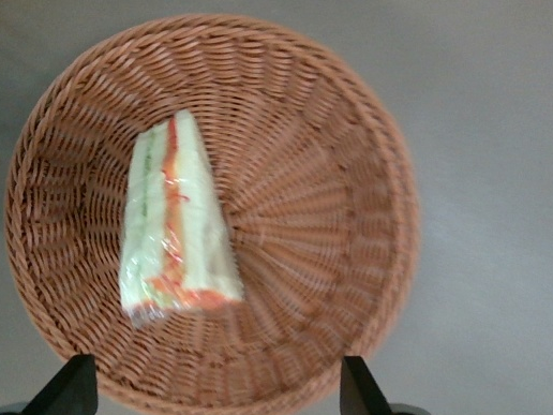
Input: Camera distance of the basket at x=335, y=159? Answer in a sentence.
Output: Seen from the camera, the basket at x=335, y=159 lies at a depth of 0.323m.
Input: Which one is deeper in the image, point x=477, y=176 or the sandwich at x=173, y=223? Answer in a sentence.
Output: When the sandwich at x=173, y=223 and point x=477, y=176 are compared by camera distance, the farther is point x=477, y=176.
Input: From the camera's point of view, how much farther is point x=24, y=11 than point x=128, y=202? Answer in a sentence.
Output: Relative to point x=128, y=202, point x=24, y=11 is further back by 0.063m.
